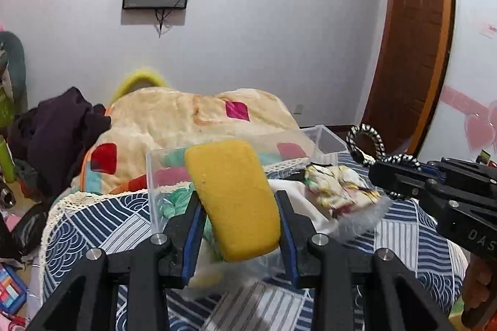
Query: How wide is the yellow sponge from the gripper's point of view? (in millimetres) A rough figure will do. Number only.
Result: 33
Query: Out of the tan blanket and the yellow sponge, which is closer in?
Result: yellow sponge
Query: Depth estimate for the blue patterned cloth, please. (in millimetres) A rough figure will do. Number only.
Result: 148
